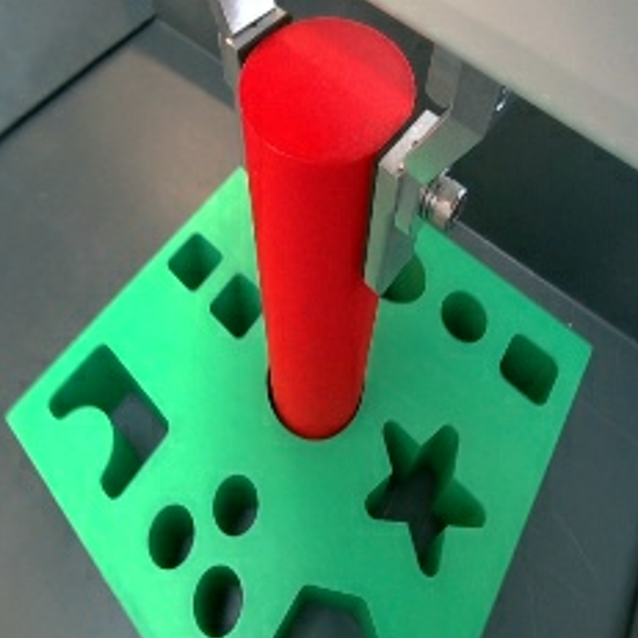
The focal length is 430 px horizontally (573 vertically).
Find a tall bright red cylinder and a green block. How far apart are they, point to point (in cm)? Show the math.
Tall bright red cylinder: pixel (319, 100), depth ≈ 11.7 cm
Green block: pixel (238, 504), depth ≈ 23.7 cm
Difference across the image ≈ 13.2 cm
Depth difference = 23.7 - 11.7 = 12.0 cm
Distance = √(difference across the image² + depth difference²) = √(13.2² + 12.0²) = 17.8 cm
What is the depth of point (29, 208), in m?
0.355
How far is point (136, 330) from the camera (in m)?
0.250
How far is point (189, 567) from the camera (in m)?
0.195
